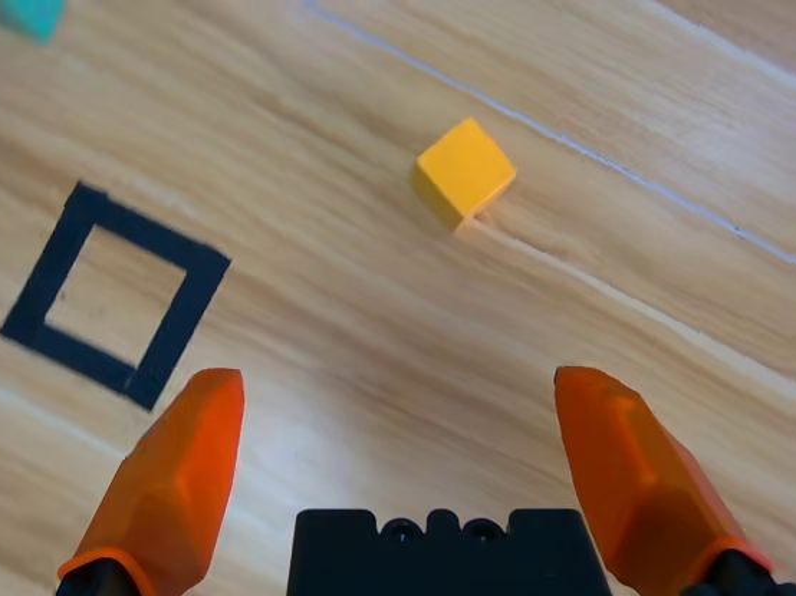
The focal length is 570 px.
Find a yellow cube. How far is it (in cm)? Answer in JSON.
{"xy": [461, 173], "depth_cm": 29.4}
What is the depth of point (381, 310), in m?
0.332
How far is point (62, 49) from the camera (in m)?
0.331
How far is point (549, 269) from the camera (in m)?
0.334
